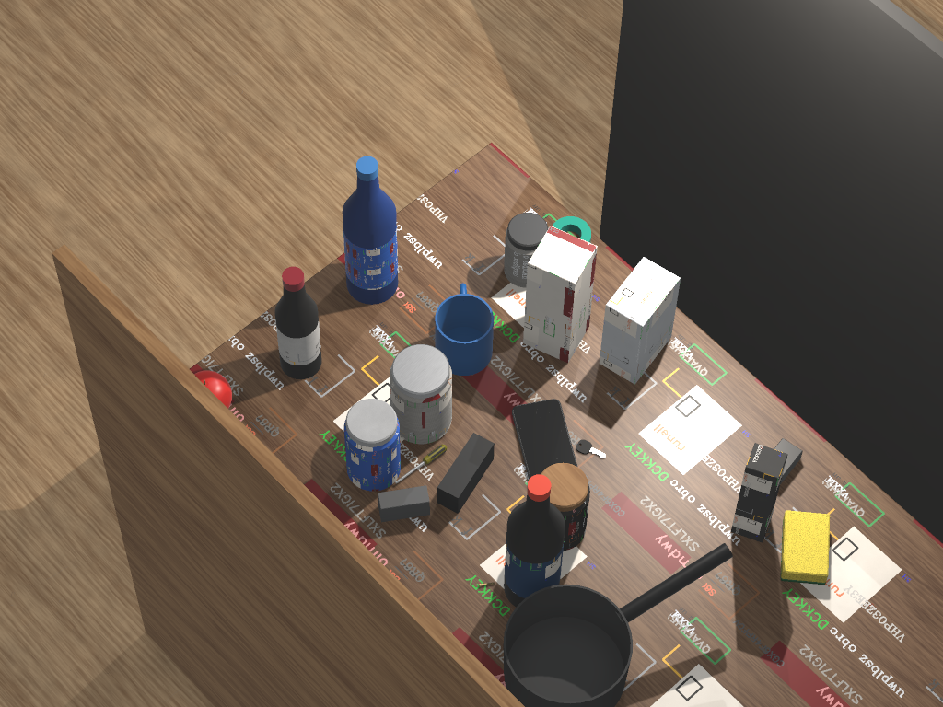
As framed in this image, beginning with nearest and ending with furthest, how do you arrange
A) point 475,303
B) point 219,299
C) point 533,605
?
point 533,605 → point 475,303 → point 219,299

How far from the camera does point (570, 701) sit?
330.5 centimetres

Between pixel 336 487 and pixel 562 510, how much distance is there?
347mm

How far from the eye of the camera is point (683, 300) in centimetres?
426.1

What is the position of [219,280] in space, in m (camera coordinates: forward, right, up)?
(4.459, -0.453, 0.132)

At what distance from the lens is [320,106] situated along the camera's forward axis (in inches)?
183.40

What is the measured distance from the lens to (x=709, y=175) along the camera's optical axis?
392.1cm

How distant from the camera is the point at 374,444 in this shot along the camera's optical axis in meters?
3.348

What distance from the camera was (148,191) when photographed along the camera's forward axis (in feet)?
14.948

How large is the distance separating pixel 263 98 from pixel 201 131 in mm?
136

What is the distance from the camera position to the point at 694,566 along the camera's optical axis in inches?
129.30

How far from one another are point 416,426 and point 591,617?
1.198ft

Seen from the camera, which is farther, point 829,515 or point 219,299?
point 219,299

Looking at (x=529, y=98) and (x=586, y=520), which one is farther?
(x=529, y=98)

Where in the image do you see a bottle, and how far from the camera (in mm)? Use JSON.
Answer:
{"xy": [533, 543], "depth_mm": 3207}

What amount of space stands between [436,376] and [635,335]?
28.9cm

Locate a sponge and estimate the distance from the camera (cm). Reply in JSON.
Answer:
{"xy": [805, 547], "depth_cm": 339.6}

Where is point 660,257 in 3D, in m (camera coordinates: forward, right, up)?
(4.228, 0.323, 0.164)

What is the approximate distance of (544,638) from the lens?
3351 mm
